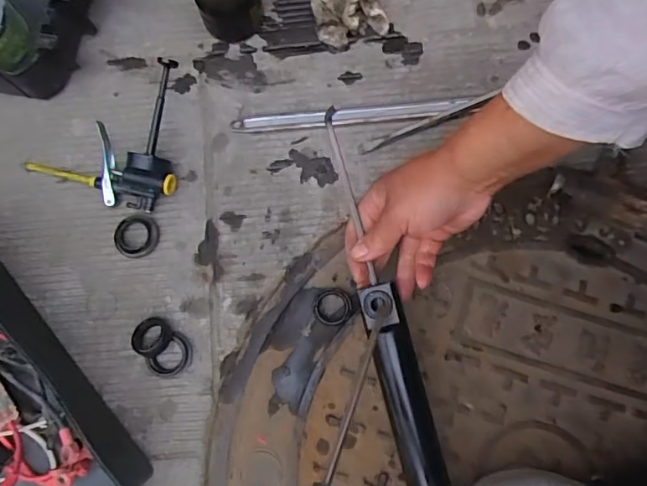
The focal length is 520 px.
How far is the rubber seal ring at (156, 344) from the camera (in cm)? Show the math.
Opposite edges: (131, 338), (172, 337)
True size: about 3.8 cm
Apparent size = sqrt((172 - 131)^2 + (338 - 337)^2) = 41 px
Depth = focal length * true size / apparent size = 520 * 3.8 / 41 = 48.2 cm
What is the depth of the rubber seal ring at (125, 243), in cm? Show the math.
Opposite edges: (113, 236), (159, 236)
True size: about 4.5 cm
Apparent size = 159 - 113 = 46 px
Depth = focal length * true size / apparent size = 520 * 4.5 / 46 = 50.9 cm
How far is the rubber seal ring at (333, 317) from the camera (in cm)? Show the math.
Opposite edges: (313, 306), (353, 306)
True size: about 3.9 cm
Apparent size = 353 - 313 = 40 px
Depth = focal length * true size / apparent size = 520 * 3.9 / 40 = 50.7 cm
